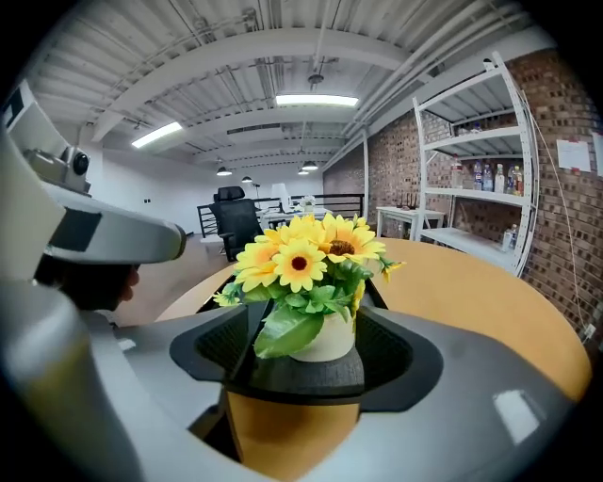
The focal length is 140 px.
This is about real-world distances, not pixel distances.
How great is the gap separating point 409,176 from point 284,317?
2732 millimetres

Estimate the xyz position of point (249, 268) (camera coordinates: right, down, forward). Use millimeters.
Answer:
(-51, 29, 131)

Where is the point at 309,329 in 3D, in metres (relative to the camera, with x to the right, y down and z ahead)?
(0.007, 0.079, 0.110)

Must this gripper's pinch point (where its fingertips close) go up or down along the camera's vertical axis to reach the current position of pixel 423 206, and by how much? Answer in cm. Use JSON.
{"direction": "up", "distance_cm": 36.6}

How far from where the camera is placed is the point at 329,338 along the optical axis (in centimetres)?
13.1

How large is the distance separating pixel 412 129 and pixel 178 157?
236.71 inches

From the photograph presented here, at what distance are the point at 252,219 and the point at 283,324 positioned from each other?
1.645 meters

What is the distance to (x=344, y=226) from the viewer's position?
15.0 cm

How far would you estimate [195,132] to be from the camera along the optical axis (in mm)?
2407

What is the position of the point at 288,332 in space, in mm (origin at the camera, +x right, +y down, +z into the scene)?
(-11, 78, 106)

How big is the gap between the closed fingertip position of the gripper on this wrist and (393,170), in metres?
3.055

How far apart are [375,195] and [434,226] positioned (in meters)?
1.748

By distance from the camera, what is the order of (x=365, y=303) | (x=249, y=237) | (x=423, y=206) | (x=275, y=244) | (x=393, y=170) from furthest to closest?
(x=393, y=170), (x=249, y=237), (x=423, y=206), (x=365, y=303), (x=275, y=244)

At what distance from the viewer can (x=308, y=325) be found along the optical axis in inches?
4.39

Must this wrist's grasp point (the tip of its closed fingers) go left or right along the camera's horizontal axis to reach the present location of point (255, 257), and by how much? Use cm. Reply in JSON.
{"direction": "left", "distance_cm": 4.1}

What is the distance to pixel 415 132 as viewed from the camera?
150.0 cm

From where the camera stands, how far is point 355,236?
0.460 ft

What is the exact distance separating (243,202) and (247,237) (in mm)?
426

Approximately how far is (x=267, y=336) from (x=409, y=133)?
9.582ft

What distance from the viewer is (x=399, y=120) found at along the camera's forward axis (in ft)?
5.725

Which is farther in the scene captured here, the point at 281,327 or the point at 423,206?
the point at 423,206

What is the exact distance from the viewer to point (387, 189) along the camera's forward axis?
2515 mm

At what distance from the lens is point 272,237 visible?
156mm

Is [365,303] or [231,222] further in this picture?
[231,222]

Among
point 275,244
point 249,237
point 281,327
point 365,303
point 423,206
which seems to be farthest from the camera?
point 249,237

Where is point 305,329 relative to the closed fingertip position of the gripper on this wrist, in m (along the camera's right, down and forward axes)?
(0.010, 0.025, 0.003)

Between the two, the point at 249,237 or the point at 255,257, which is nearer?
the point at 255,257
